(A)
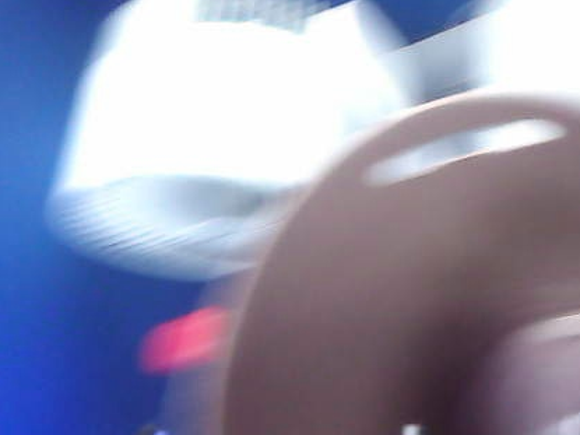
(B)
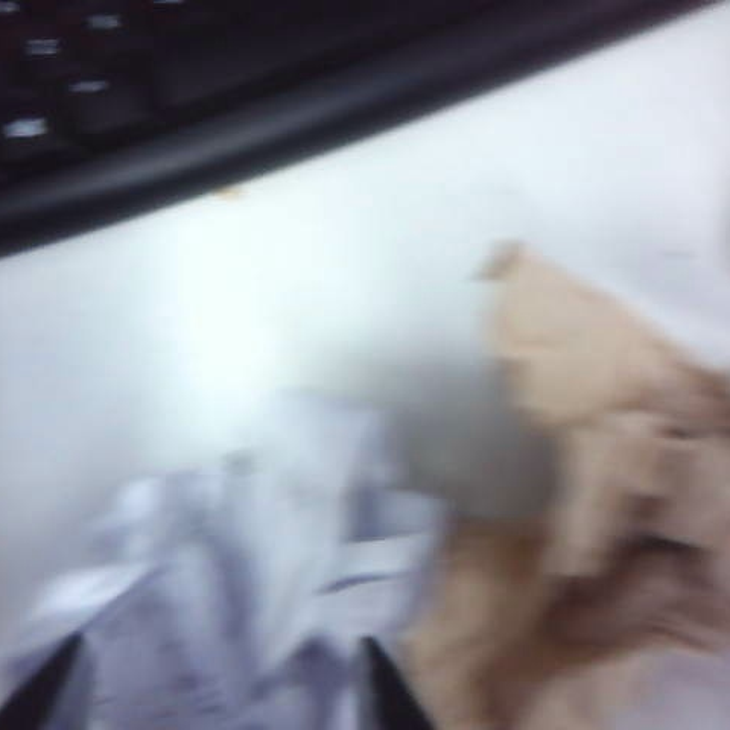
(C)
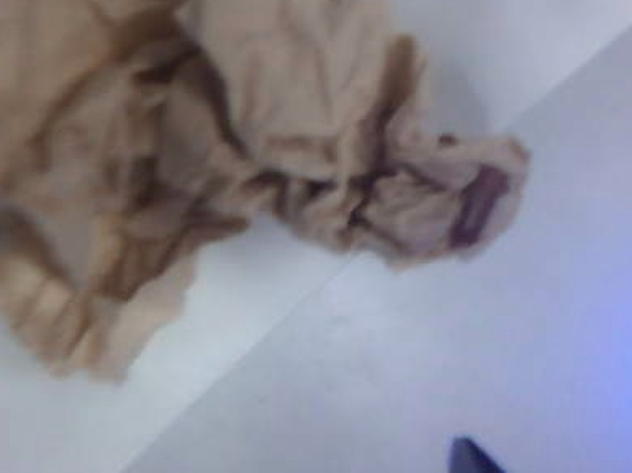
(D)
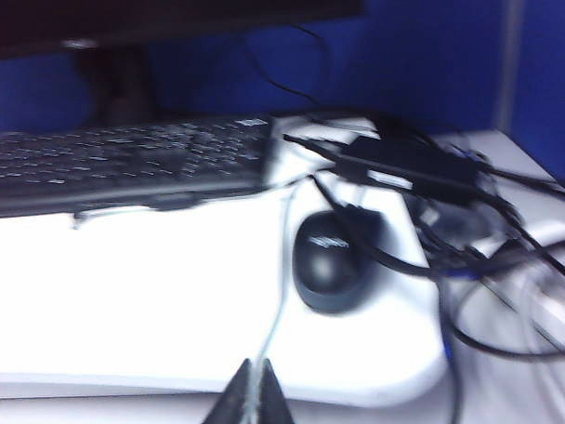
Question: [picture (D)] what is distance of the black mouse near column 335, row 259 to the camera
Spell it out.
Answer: Twenty-six centimetres.

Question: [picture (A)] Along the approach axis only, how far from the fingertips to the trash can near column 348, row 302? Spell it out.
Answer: Eighteen centimetres.

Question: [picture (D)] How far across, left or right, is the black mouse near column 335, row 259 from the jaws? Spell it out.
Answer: Three centimetres to the right.

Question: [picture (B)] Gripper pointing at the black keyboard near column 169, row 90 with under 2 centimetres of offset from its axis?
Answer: No.

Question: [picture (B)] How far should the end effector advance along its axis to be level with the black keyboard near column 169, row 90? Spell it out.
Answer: Thirteen centimetres.

